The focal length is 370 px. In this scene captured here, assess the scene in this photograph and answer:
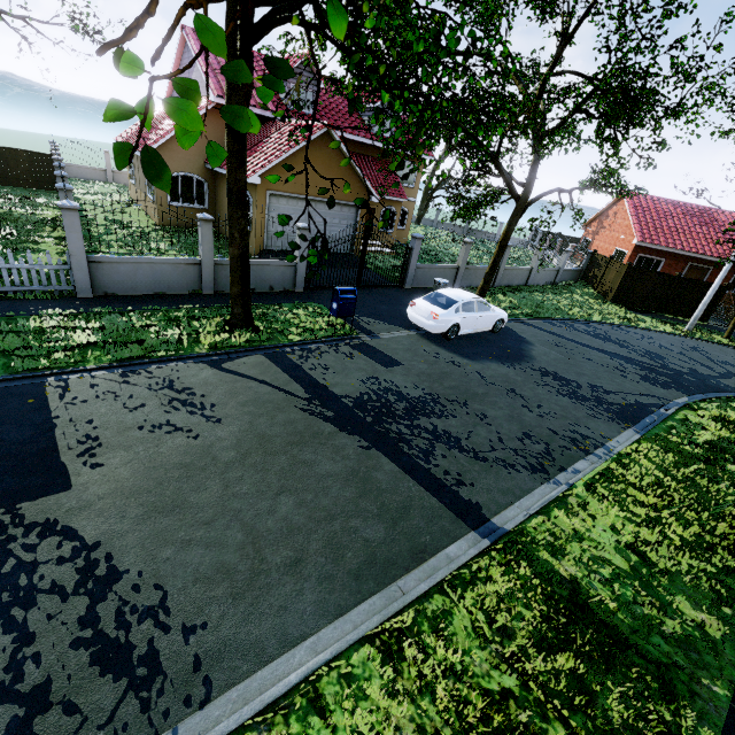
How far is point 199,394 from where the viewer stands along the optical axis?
7617 millimetres

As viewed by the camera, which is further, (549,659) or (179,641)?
(549,659)

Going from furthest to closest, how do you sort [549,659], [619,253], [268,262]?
[619,253], [268,262], [549,659]

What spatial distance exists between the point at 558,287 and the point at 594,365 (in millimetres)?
14289

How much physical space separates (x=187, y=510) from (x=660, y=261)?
34417mm

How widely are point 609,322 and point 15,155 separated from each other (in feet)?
113

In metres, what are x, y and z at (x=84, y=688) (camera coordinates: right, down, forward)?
(-2.61, 2.96, 3.39)

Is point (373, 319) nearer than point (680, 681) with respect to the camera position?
No

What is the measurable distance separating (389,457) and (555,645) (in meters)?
3.54

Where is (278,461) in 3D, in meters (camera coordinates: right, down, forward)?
(-1.54, 1.62, 6.35)

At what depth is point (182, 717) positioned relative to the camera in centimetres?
336

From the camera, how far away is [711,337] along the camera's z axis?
2042 cm

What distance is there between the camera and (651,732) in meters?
3.80

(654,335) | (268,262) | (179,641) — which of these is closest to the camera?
(179,641)

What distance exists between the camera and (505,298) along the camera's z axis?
63.9 feet

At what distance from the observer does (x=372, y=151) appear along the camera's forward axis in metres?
24.6

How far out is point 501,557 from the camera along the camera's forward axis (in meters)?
5.46

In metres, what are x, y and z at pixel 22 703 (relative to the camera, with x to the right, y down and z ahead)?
(-3.03, 2.95, 3.23)

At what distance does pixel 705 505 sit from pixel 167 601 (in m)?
9.42

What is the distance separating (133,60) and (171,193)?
869 inches

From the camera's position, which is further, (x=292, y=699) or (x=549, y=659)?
(x=549, y=659)

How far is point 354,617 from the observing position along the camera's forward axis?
14.4 feet

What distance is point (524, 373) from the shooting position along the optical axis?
11.6 metres
